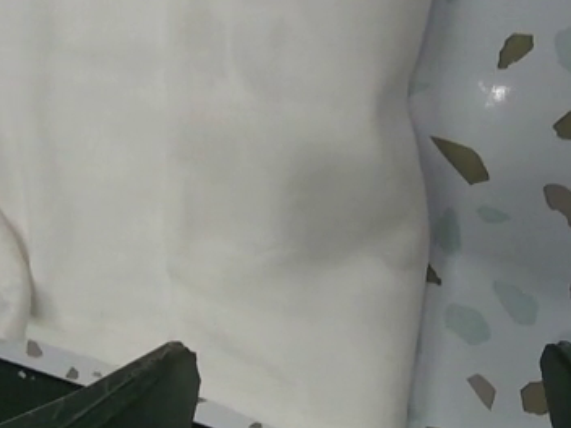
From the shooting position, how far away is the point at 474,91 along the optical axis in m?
0.160

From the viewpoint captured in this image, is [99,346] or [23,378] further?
[23,378]

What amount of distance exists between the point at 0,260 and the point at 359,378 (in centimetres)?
14.8

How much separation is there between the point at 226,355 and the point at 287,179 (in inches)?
3.00

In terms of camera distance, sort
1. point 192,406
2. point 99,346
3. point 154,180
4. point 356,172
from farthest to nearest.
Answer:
1. point 99,346
2. point 154,180
3. point 356,172
4. point 192,406

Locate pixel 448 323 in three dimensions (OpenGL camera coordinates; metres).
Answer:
(0.050, -0.034, -0.190)

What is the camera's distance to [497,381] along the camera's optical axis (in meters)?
0.191

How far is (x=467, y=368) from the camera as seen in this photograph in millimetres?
194

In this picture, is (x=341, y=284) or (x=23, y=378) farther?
(x=23, y=378)

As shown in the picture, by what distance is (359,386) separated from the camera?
0.670 ft

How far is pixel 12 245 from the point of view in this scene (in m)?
0.258

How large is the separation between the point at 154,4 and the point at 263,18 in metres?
0.034

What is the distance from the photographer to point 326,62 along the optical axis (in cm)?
17.1

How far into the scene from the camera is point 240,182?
194mm

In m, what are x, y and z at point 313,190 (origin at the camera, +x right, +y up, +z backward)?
(0.009, 0.006, -0.184)

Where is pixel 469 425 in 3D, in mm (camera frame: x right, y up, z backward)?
(61, -71, -203)

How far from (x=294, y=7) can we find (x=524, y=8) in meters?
0.059

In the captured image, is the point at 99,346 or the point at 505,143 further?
the point at 99,346

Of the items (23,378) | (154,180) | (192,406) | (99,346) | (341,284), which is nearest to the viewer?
(192,406)

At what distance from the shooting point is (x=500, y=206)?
0.168 meters

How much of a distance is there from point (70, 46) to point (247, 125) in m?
0.063

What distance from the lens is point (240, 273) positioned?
0.207 metres

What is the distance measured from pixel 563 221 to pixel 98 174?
0.151 metres
